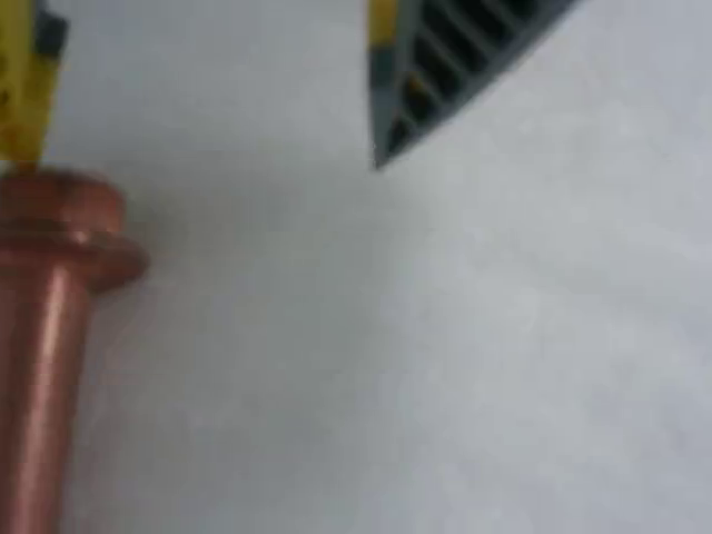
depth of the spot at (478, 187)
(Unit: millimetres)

127 mm

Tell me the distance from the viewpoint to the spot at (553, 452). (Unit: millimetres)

151 mm

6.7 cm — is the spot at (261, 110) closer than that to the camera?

nope

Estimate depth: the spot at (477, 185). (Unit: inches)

5.0 in

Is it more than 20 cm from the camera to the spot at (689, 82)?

nope

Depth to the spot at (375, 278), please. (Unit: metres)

0.133 m

